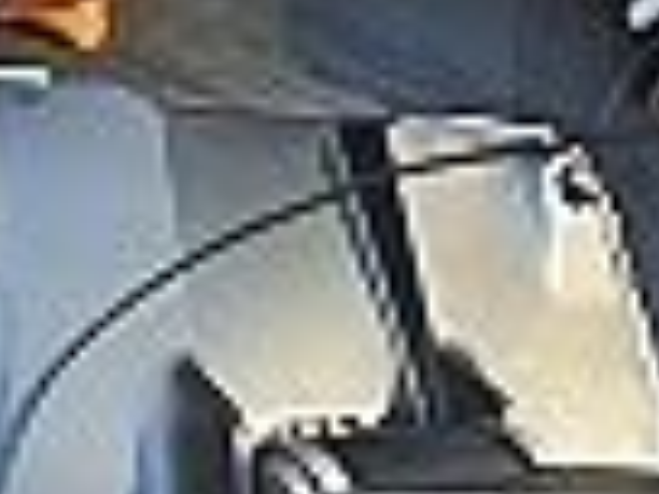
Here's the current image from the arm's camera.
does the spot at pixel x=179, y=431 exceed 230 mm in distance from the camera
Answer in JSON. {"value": true}
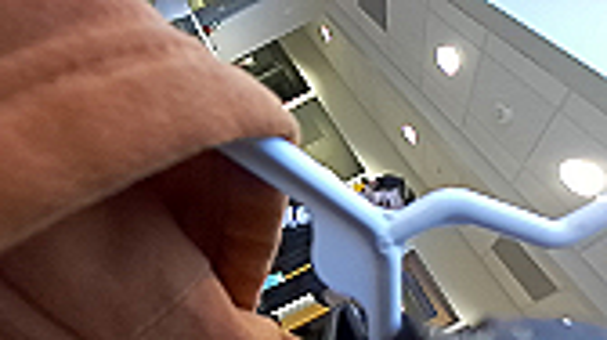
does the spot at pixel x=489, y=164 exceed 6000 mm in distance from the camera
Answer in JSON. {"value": false}
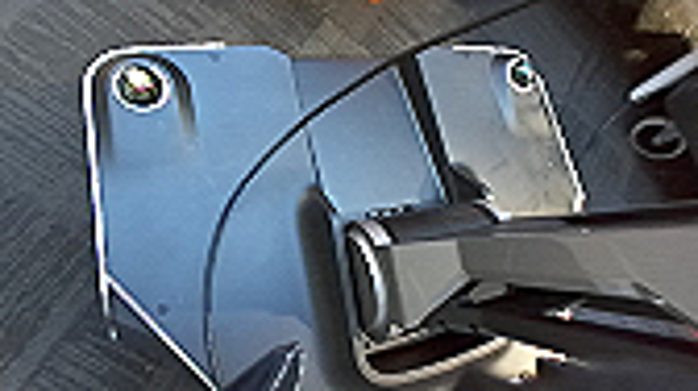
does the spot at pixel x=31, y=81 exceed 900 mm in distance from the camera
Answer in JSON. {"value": false}
